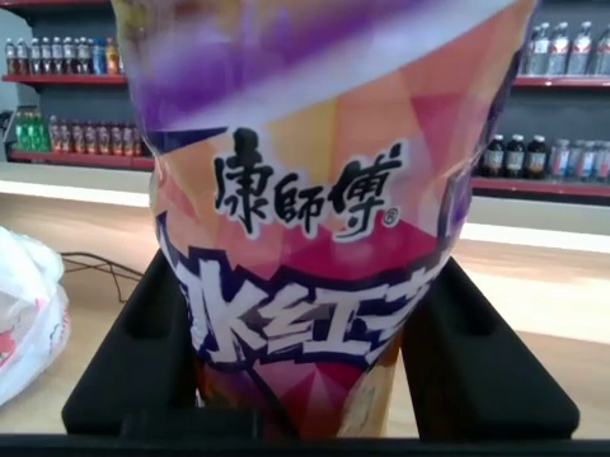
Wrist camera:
1. How far does the camera sit from the spot at pixel (x=315, y=259)?
(A) 65 mm
(B) 33 mm
(C) 130 mm
(D) 258 mm
(A) 65 mm
2. Looking from the camera, how much further away is the spot at pixel (x=568, y=184) than the spot at pixel (x=57, y=258)?
(A) 1202 mm
(B) 1967 mm
(A) 1202 mm
3. How far away from the viewer does the spot at pixel (x=12, y=309) sit?
(A) 531 mm
(B) 761 mm
(A) 531 mm
